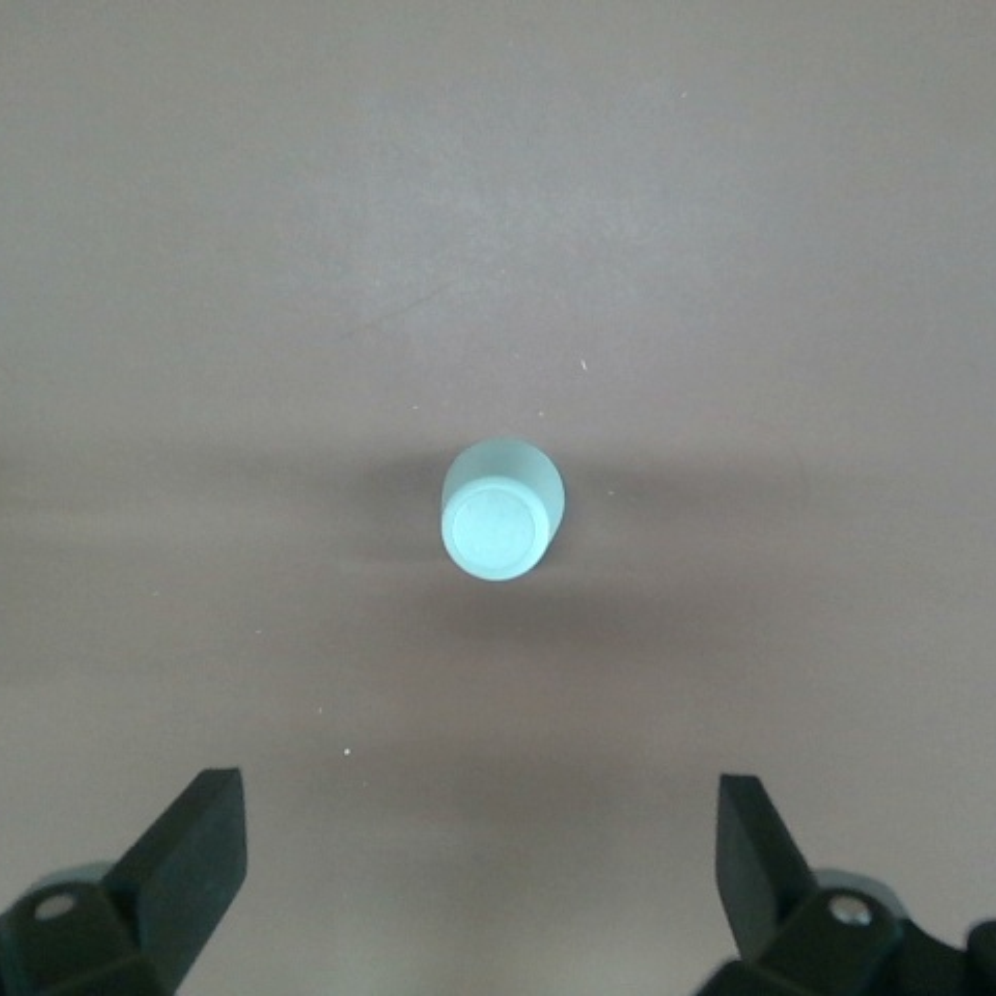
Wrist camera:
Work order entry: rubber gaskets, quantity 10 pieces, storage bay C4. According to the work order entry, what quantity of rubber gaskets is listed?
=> The work order lists 10 pieces of rubber gaskets.
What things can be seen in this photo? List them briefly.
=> A pale mint cup-like object, a grey-brown surface, two dark gripper fingers
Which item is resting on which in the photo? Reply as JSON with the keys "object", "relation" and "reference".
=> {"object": "pale mint cup-like object", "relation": "on", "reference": "grey-brown surface"}
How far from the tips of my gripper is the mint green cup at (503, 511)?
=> 26 cm
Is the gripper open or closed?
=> It is open
